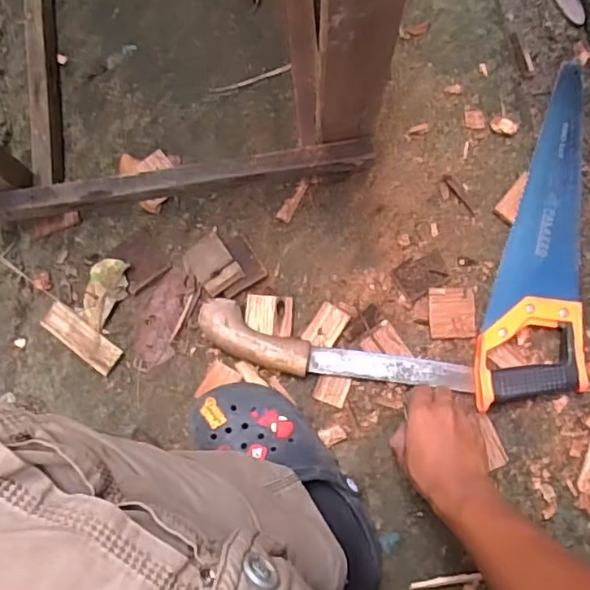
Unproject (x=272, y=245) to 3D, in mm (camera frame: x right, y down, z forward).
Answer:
(-27, -59, 708)

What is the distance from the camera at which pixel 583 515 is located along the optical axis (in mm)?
639

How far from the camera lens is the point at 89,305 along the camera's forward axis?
0.692 meters

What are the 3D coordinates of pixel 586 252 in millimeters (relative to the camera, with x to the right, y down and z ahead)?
(347, -51, 710)

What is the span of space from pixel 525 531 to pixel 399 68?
1.844 ft

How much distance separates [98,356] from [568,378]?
52.4cm

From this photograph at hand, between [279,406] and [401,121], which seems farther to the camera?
[401,121]

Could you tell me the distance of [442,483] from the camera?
526 mm

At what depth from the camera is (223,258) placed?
669mm

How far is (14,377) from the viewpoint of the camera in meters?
0.683

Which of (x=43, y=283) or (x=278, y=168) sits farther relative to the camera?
(x=43, y=283)

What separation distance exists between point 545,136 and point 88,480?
26.02 inches

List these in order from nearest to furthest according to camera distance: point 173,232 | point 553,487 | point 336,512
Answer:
point 336,512 → point 553,487 → point 173,232

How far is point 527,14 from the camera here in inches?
30.54

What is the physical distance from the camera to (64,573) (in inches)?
9.24

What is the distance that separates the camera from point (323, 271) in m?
0.701

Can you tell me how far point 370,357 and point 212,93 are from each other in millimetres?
384

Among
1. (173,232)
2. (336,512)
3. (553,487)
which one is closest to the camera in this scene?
(336,512)

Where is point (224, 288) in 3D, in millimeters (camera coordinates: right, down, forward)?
(-80, -8, 682)

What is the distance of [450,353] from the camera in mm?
679

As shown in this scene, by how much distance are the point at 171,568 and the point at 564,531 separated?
533 millimetres

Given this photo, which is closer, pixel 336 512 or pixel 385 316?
pixel 336 512

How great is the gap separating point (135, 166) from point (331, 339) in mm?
319
